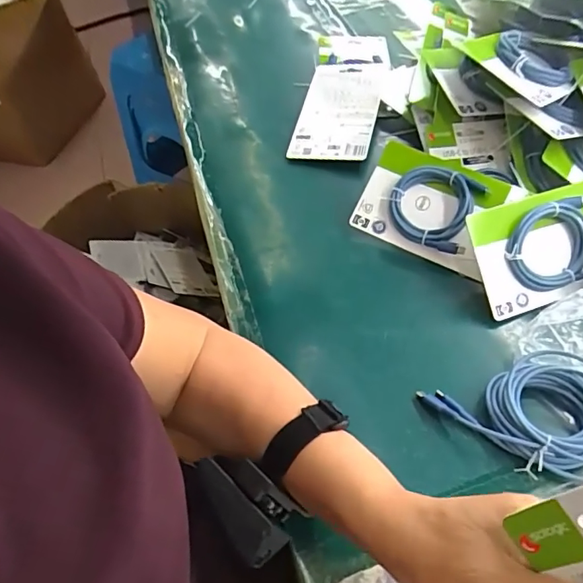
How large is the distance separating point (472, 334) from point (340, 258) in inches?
6.34

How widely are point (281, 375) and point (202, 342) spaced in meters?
0.063

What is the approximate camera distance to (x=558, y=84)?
1.573ft

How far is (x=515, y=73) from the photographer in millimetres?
471

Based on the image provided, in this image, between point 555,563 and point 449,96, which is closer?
point 555,563

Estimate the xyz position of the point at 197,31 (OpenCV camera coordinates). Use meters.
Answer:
(-0.163, -0.455, 0.932)

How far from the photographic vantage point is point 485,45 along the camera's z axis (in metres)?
0.511

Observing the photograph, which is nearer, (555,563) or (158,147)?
(555,563)

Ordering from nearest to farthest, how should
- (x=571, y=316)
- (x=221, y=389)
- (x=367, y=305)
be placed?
(x=221, y=389), (x=571, y=316), (x=367, y=305)

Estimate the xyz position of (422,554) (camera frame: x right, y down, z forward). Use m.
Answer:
(0.064, 0.129, 0.233)

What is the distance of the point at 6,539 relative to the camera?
7.46 inches

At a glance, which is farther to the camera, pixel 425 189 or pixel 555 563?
pixel 425 189

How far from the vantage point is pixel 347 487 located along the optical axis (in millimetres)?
275

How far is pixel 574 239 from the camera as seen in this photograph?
465 millimetres

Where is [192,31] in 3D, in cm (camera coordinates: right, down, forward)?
(-16.6, -44.3, 90.9)

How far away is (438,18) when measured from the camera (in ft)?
2.122

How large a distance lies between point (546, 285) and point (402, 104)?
33.3 cm

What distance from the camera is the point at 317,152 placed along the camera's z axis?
2.060ft

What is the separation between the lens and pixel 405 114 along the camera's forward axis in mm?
666

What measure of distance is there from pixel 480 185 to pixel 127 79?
1.000m

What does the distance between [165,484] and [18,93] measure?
1.876m

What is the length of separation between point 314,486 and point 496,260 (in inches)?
10.83

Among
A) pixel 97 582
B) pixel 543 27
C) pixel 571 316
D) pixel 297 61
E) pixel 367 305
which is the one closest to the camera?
pixel 97 582
